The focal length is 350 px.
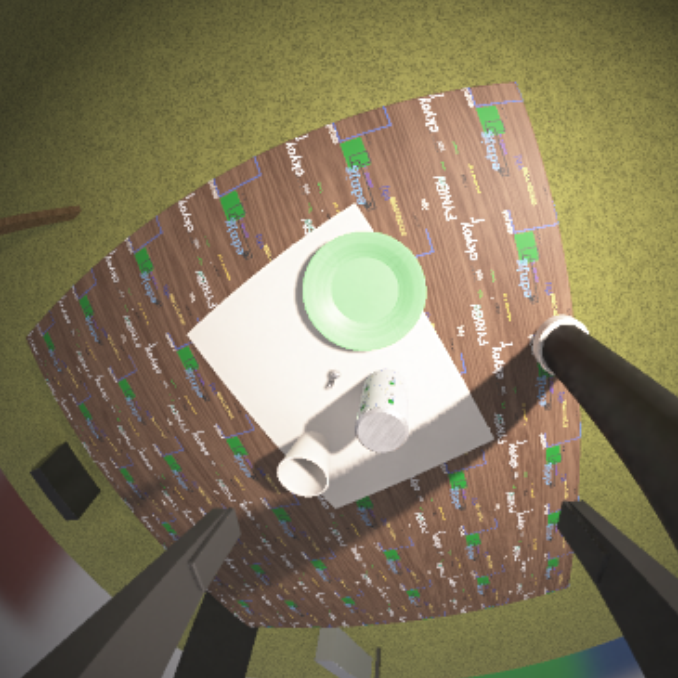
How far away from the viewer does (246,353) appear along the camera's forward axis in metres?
0.538

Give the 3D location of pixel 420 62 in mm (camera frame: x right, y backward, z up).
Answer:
(243, -1008, 1049)

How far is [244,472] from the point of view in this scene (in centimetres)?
62.7

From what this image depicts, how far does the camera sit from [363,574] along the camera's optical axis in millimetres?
689

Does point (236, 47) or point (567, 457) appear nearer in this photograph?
point (567, 457)

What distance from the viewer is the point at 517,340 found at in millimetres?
462

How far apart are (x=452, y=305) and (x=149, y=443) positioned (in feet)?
2.102

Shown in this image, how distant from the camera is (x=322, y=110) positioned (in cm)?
113.2

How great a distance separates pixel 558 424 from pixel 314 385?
40.9cm

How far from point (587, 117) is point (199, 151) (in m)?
1.512

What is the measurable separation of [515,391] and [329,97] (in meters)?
1.213

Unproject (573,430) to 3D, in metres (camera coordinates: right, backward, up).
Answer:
(0.398, -0.487, -0.143)

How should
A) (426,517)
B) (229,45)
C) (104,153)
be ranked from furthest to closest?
(104,153) → (229,45) → (426,517)

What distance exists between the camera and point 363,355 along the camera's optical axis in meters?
0.508

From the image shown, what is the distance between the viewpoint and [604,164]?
3.220 feet

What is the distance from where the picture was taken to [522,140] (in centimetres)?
37.4

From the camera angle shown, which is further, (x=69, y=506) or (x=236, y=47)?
(x=69, y=506)

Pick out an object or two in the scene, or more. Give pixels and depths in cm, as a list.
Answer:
- cup (303, 470): 55.1 cm
- plate (365, 290): 47.3 cm
- can (383, 411): 39.5 cm
